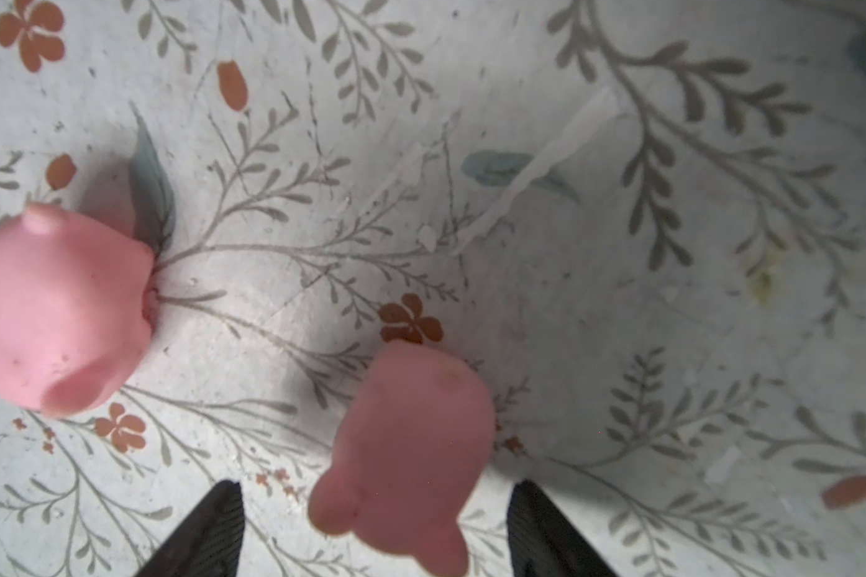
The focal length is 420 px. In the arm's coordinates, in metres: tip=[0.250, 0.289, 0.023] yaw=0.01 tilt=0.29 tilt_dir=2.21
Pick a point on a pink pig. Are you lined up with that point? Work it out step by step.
Pink pig: pixel (412, 446)
Going straight down, the gripper lands at: (372, 504)
Gap right in the picture ≈ 0.009 m
Gap up in the picture ≈ 0.022 m
Picture right, in the arm's axes = (cos(yaw), sin(yaw)) = (cos(0.01), sin(0.01)) = (1.000, 0.010)
Picture up, in the arm's axes = (-sin(yaw), cos(yaw)) = (-0.010, 1.000)
Move = gap right × picture right + gap up × picture up = 0.009 × (1.000, 0.010) + 0.022 × (-0.010, 1.000) = (0.009, 0.022) m
Target = tip + move = (0.250, 0.289) + (0.009, 0.022) = (0.259, 0.311) m
Length of the move = √(0.009² + 0.022²) = 0.024 m
Lined up (within 0.02 m)? 0.024 ≥ 0.02, so no
